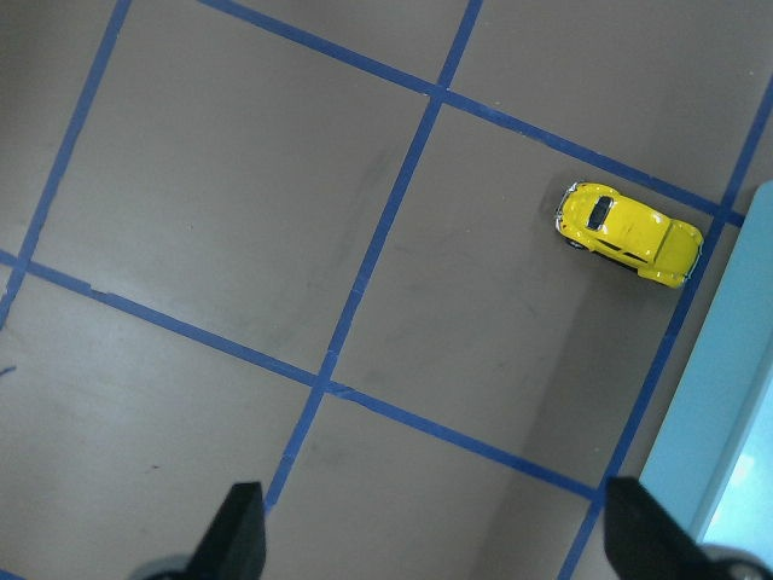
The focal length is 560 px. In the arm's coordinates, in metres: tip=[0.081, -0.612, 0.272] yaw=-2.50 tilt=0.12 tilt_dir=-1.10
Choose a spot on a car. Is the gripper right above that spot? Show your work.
Car: pixel (599, 220)
Where the gripper would land: (399, 368)
Error right in the image ≈ 0.145 m
Error up in the image ≈ 0.107 m
Image right, in the arm's axes = (cos(yaw), sin(yaw)) = (cos(-2.50), sin(-2.50)) = (-0.801, -0.598)
Image up, in the arm's axes = (-sin(yaw), cos(yaw)) = (0.598, -0.801)
Move = error right · image right + error up · image up = 0.145 · (-0.801, -0.598) + 0.107 · (0.598, -0.801) = (-0.052, -0.172) m
New position = tip + move = (0.081, -0.612) + (-0.052, -0.172) = (0.029, -0.784) m
Distance to move = √((-0.052)² + (-0.172)²) = 0.180 m
Lined up (within 0.02 m)? 0.180 ≥ 0.02, so no
